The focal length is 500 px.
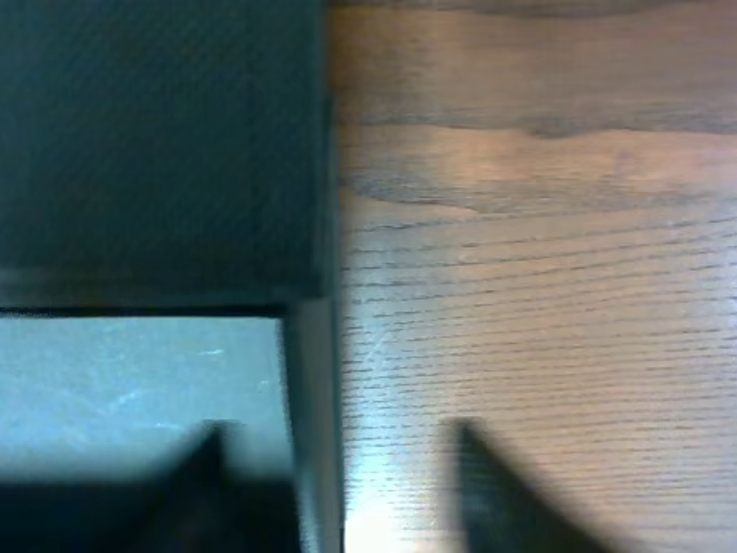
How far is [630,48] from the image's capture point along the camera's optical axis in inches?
4.50

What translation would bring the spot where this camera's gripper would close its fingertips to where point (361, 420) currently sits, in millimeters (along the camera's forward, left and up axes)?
(82, -4, -16)

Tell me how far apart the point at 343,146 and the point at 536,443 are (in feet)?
0.436

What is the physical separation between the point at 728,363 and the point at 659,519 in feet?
0.297

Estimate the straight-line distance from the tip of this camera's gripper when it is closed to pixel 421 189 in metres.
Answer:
0.070

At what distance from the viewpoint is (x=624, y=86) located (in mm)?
119

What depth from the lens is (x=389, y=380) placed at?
16.7 cm

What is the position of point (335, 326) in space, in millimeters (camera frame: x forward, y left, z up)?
(153, 10, -15)

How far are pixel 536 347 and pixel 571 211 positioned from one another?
0.048 meters

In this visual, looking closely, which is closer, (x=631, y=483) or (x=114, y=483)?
(x=114, y=483)

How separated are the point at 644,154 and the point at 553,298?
4.6cm

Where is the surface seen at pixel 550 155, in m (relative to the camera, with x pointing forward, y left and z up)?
(0.127, -0.045, 0.030)

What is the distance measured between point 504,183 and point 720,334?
3.62 inches

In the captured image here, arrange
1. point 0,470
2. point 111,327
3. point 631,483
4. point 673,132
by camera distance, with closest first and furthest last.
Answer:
point 673,132, point 111,327, point 0,470, point 631,483

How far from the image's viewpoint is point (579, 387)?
173 mm

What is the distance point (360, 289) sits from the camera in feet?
0.479

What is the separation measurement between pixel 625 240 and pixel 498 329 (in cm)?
4.3

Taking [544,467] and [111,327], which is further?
[544,467]

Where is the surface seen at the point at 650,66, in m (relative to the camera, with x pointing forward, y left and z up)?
(0.117, -0.064, 0.048)

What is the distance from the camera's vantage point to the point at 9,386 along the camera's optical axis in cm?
15.5

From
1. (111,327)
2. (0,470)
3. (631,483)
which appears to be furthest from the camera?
(631,483)

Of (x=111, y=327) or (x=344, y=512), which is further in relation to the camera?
(x=344, y=512)

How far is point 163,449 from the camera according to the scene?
0.566 feet

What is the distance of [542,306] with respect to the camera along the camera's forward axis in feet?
0.502

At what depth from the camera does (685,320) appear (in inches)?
6.25

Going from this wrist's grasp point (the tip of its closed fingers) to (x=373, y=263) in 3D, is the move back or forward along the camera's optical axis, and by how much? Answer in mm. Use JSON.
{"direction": "forward", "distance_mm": 47}

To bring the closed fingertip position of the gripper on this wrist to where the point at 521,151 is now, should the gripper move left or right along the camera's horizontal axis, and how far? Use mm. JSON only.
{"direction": "right", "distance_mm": 44}
